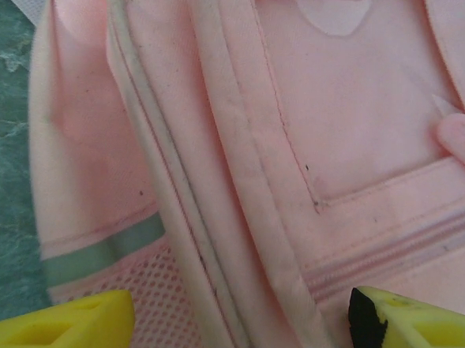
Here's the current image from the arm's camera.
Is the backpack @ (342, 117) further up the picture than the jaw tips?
yes

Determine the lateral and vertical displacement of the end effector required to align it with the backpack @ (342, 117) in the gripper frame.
right: 37 mm, then up: 47 mm

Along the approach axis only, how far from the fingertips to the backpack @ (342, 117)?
43 mm

